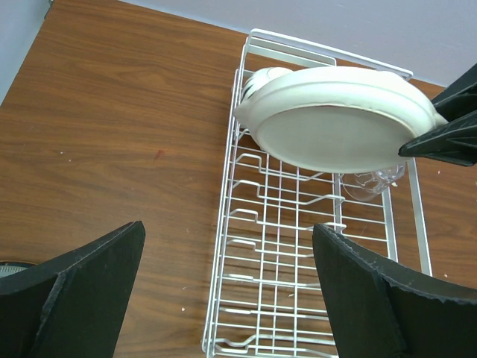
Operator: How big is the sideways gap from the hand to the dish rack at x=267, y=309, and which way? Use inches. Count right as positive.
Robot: 1.6
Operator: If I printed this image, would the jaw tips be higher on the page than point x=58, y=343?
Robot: yes
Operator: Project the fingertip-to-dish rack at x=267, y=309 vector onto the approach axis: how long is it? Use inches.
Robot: 2.1
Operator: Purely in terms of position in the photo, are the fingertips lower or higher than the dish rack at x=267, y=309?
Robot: higher
